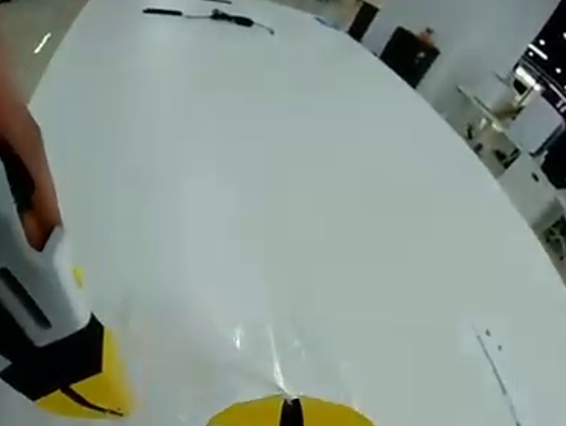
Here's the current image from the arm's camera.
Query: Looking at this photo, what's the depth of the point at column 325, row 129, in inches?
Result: ~23.5 inches.
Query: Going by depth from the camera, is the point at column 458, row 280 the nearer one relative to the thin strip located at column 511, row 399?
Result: No.
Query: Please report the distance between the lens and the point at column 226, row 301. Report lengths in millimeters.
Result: ~289 millimeters.
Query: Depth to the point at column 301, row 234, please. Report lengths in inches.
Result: ~15.2 inches.
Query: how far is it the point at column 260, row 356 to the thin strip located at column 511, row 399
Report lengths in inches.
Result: ~15.5 inches.
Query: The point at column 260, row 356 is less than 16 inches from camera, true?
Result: Yes.
